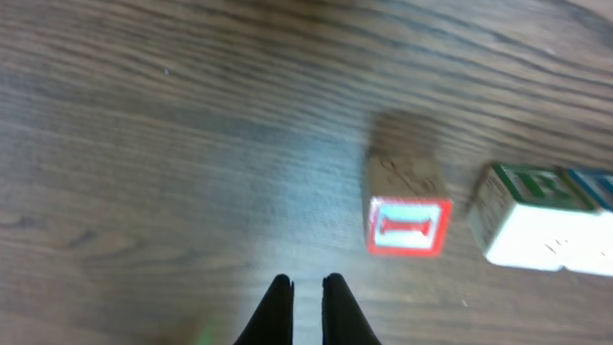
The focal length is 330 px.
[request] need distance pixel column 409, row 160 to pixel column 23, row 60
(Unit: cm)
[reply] 16.7 centimetres
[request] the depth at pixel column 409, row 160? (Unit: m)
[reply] 0.142 metres
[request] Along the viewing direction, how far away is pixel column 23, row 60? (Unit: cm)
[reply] 13.4 centimetres
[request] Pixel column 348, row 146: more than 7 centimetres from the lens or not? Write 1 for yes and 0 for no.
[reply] 1
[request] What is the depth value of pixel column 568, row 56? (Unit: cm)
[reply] 11.6 centimetres
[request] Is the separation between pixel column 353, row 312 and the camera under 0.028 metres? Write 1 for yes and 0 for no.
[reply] 0
